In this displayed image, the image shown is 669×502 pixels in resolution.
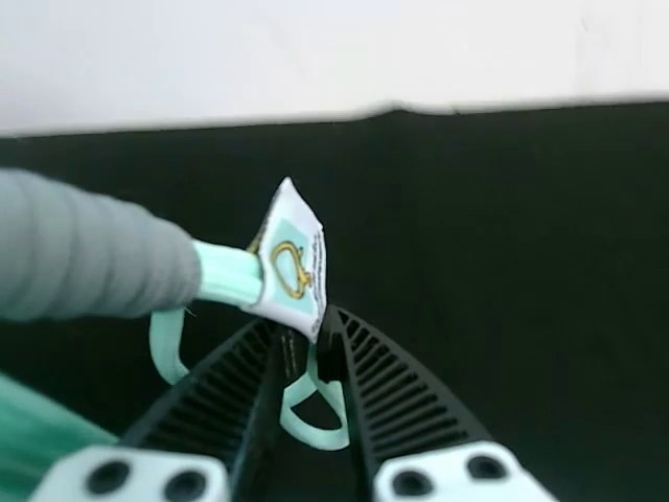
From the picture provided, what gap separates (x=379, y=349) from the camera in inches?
4.46

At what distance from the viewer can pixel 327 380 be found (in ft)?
0.413

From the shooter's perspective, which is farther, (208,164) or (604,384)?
(208,164)

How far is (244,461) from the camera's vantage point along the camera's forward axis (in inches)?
3.27

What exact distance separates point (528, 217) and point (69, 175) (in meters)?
0.293

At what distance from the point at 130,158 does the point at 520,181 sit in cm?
25.5

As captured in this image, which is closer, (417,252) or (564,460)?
(564,460)

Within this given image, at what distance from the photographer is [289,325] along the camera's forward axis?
0.117 m

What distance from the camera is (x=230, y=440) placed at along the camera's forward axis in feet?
0.293

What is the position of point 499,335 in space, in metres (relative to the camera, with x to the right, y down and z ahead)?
(0.079, 0.043, 0.224)

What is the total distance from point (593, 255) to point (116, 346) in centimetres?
25.4

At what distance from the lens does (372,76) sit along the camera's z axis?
32.5cm

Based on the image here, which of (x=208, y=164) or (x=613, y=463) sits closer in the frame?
(x=613, y=463)

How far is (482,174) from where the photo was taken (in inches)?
11.91

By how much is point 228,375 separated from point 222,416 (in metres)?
0.012

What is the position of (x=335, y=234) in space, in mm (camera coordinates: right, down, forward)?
(2, -6, 278)

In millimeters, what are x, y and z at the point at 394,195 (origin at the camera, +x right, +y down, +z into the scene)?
(40, -31, 296)

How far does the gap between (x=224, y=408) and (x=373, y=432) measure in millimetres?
30

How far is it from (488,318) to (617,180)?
136mm

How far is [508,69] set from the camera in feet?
1.083

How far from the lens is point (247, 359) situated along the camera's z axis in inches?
4.33
